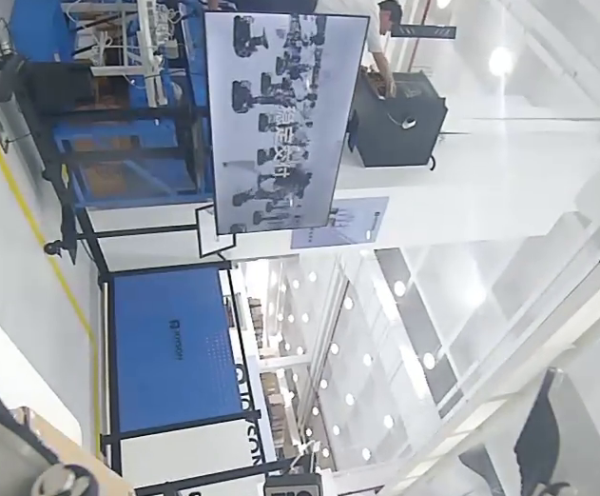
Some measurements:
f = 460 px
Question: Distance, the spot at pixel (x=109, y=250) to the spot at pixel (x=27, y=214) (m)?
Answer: approximately 1.33m

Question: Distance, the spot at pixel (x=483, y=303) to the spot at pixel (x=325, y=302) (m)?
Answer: approximately 2.32m

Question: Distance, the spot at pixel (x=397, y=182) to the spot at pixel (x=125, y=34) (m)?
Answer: approximately 2.30m

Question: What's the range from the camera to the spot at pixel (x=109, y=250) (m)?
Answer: approximately 3.94m

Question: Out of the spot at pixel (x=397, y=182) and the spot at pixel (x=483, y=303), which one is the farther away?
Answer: the spot at pixel (x=483, y=303)

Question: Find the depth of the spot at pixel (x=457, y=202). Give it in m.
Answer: approximately 4.45m

